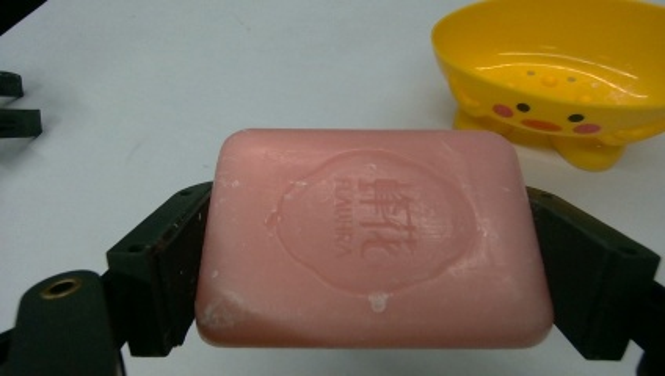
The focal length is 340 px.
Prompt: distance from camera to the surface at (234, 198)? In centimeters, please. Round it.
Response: Roughly 8 cm.

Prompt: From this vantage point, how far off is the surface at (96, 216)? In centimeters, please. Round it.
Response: It's 24 cm away.

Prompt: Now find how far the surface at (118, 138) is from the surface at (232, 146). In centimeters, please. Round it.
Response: I'd say 25 cm.

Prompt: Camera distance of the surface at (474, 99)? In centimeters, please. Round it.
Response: That's 17 cm.

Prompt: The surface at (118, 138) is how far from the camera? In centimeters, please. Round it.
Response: About 28 cm.

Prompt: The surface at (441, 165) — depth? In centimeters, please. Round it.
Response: 8 cm, roughly.

